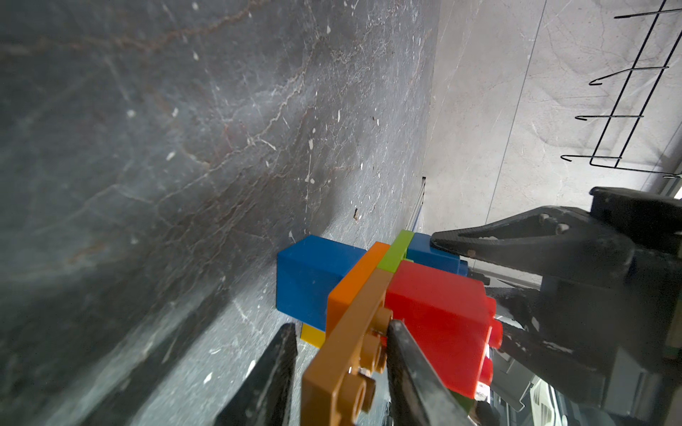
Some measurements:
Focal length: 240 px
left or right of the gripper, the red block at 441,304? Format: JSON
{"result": "right"}
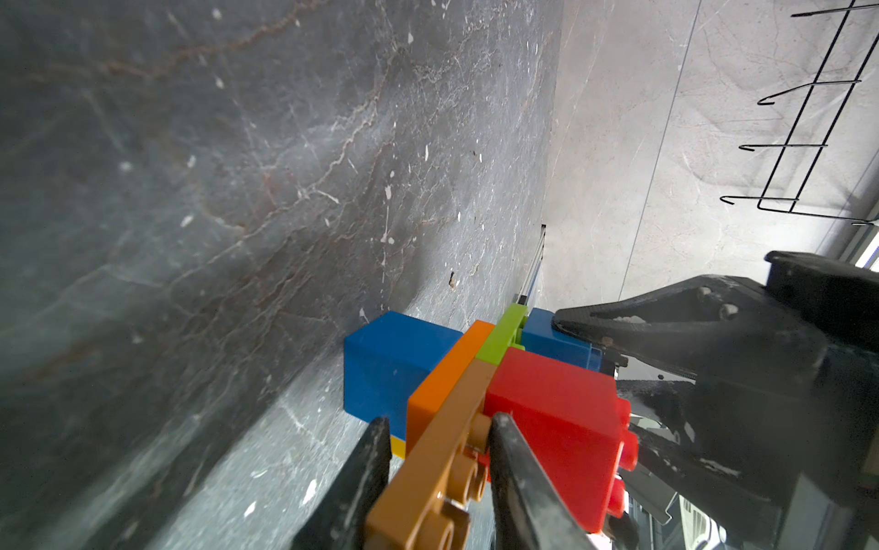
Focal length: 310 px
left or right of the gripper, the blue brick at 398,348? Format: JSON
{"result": "left"}
